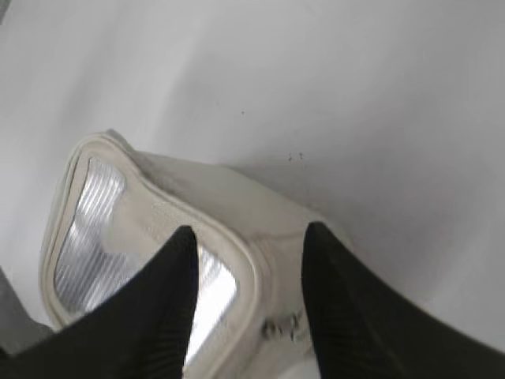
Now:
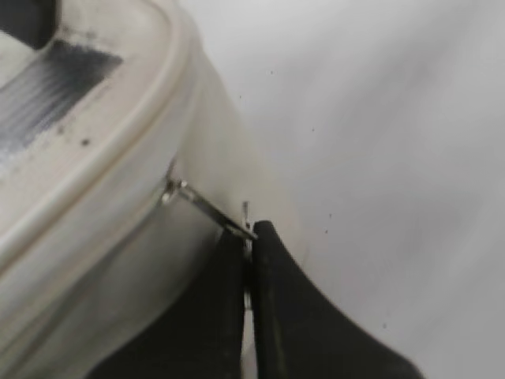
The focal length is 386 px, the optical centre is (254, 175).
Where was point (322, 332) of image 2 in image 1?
on the gripper
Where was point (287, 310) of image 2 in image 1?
on the gripper
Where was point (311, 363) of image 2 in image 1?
on the gripper
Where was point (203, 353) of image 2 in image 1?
on the gripper
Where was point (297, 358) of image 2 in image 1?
on the gripper
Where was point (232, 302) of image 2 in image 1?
on the gripper
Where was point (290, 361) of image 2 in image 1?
on the gripper
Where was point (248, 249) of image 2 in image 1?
on the gripper
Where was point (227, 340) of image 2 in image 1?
on the gripper
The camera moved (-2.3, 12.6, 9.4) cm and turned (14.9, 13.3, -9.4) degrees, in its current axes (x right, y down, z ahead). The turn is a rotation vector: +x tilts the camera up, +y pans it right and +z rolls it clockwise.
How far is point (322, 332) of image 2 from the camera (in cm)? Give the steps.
In image 1: it moves with the camera, so can't triangulate
Depth ≈ 6.6 cm
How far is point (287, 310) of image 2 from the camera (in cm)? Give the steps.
In image 1: it moves with the camera, so can't triangulate
Depth ≈ 7.4 cm
